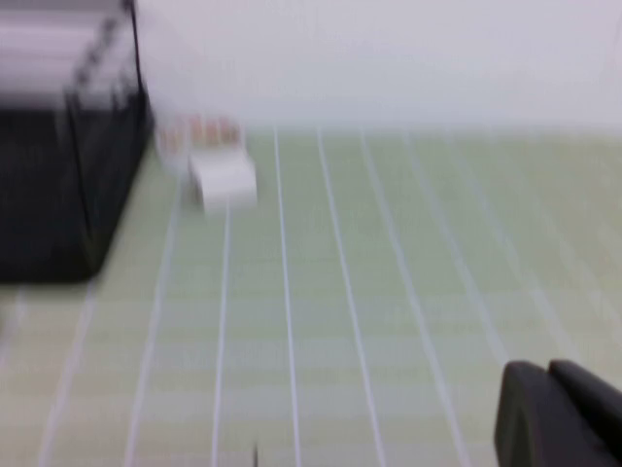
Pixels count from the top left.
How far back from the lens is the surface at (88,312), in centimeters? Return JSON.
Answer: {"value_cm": 44.3}
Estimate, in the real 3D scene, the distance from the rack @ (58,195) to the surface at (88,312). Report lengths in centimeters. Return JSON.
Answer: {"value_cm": 14.1}
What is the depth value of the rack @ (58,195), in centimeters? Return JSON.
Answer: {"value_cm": 52.9}
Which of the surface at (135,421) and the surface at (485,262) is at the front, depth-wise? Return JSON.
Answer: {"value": "surface at (135,421)"}
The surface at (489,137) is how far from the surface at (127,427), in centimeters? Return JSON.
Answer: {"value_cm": 55.0}
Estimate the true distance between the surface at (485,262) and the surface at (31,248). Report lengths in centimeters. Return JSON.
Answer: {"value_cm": 37.2}
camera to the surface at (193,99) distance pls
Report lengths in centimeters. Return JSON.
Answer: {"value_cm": 69.4}
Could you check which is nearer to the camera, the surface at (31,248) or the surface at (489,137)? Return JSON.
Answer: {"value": "surface at (31,248)"}
